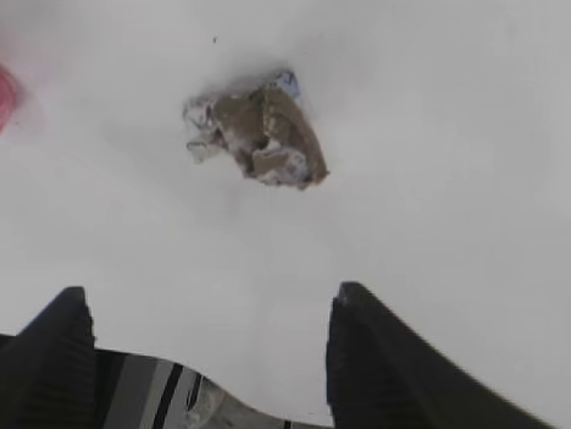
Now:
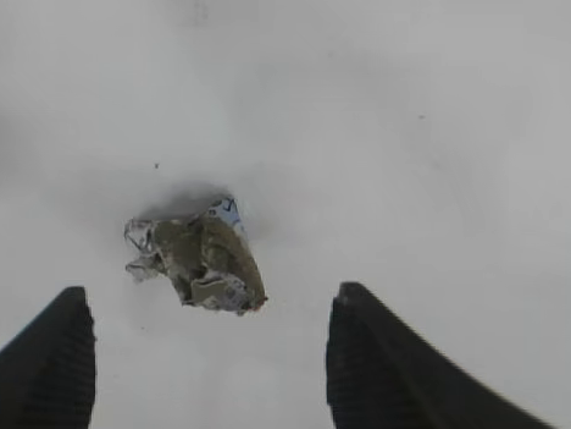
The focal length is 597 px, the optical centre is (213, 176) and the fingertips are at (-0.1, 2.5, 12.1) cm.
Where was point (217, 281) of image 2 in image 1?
[279, 152]
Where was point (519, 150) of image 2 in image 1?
out of view
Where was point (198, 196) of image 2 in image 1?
[257, 70]
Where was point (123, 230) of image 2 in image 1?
[182, 110]
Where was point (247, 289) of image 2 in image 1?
[308, 162]
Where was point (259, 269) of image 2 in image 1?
[319, 144]
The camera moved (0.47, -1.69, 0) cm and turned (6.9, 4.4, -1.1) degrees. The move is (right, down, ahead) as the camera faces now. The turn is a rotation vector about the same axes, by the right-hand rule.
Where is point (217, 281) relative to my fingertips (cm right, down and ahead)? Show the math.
Same point in image 1: (279, 152)
Lens distortion: small
With the camera's turn undone = (279, 152) rotated by (-6.9, -4.4, 1.1) degrees = (233, 225)
Shift in y = 225 − 281 = -56 px
Pixels from centre = 225 − 176 = 49 px
Depth = (focal length × move down − pixels from centre × move ahead) ÷ shift = (597 × (-1.69) − 49 × 0) ÷ (-56) = (-1008.93 − 0) ÷ (-56) = -1008.93 ÷ (-56) = 18.0 cm
Right of the camera = (x − centre x) × depth ÷ focal length = (217 − 213) × 18.0 ÷ 597 = 0.1 cm
Down from the camera = (y − centre y) × depth ÷ focal length = (281 − 176) × 18.0 ÷ 597 = 3.2 cm
From the fingertips = (right, down, depth) − fingertips = (0.1, 3.2, 18.0) − (-0.1, 2.5, 12.1) = (0.2, 0.7, 5.9) cm
If I closed now, would that point be between the fingertips? no
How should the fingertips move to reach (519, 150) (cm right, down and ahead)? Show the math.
Same point in image 1: out of view, so can't triangulate
Estimated depth ≈ 19.3 cm
Right of the camera = (x − centre x) × depth ÷ focal length = (519 − 213) × 19.3 ÷ 597 = 9.9 cm
Down from the camera = (y − centre y) × depth ÷ focal length = (150 − 176) × 19.3 ÷ 597 = -0.8 cm
From the fingertips = (right, down, depth) − fingertips = (9.9, -0.8, 19.3) − (-0.1, 2.5, 12.1) = (10.0, -3.3, 7.2) cm
If I closed now, would that point be between the fingertips? no
